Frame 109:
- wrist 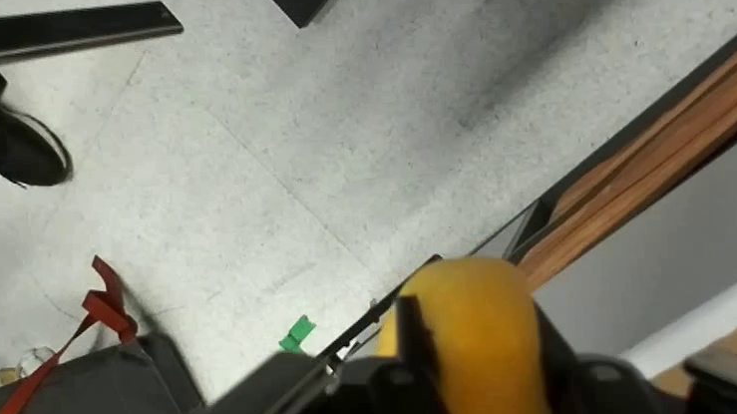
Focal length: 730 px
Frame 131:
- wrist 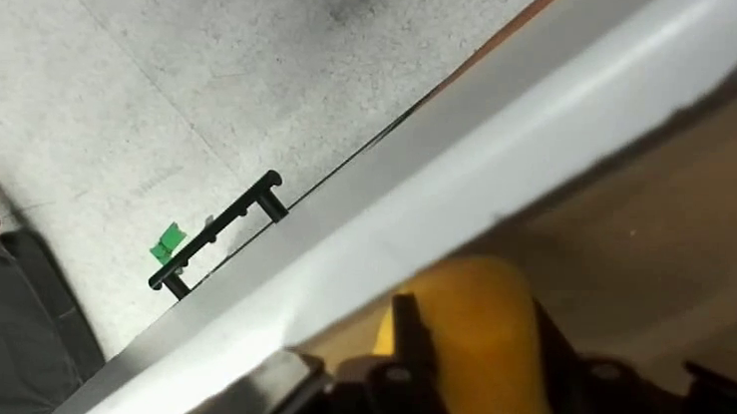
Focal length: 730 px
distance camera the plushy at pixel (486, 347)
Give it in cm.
14.1 cm.
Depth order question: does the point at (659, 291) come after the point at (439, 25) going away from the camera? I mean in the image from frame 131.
No.
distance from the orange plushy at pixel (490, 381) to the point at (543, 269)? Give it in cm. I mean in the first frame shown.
41.4 cm.
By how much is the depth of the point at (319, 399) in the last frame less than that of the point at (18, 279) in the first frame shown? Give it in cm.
109.7 cm.
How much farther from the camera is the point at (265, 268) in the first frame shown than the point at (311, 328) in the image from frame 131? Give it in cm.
87.5 cm.
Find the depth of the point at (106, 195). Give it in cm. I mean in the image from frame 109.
107.6 cm.
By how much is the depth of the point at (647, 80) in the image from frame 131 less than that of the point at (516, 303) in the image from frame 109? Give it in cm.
6.2 cm.
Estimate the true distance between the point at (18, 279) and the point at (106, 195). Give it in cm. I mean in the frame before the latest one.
28.7 cm.
